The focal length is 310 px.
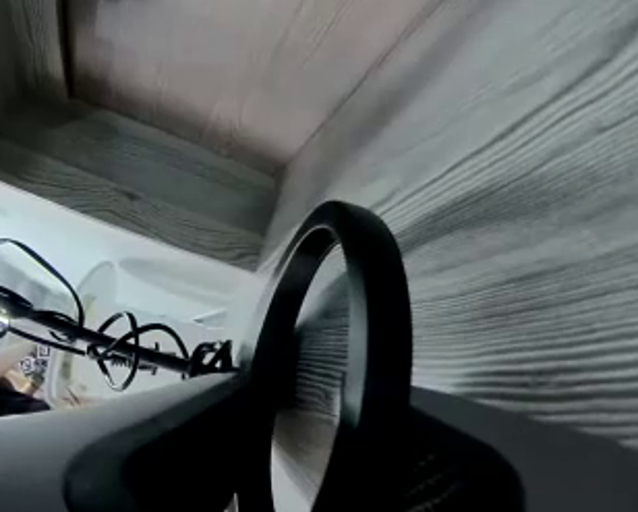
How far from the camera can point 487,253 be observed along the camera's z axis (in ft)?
0.37

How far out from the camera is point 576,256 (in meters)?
0.08

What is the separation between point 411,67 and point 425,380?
0.641ft

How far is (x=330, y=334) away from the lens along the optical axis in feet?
0.58

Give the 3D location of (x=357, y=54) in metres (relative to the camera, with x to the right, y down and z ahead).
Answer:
(0.035, -0.169, 0.233)

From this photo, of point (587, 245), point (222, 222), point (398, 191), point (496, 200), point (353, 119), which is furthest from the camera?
point (222, 222)

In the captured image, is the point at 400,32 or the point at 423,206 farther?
the point at 400,32

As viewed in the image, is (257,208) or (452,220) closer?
(452,220)

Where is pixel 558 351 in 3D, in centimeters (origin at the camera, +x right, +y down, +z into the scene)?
(7.1, 2.9, 8.0)

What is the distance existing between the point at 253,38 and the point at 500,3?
7.53 inches

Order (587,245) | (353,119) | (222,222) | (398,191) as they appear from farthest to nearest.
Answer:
(222,222)
(353,119)
(398,191)
(587,245)

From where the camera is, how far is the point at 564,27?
92 mm

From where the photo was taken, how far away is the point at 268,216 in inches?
14.83

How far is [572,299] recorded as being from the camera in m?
0.08

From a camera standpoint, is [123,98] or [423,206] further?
[123,98]

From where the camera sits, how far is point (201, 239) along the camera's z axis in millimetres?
335

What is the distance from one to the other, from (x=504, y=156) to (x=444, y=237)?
4.2 centimetres

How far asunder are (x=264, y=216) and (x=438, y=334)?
0.947ft

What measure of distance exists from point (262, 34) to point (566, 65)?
0.738 feet

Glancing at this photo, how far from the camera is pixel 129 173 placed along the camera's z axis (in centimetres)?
30.4

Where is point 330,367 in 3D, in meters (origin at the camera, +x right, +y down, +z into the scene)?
(0.007, 0.061, 0.168)

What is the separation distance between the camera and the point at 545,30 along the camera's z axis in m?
0.10

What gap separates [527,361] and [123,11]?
0.36 m
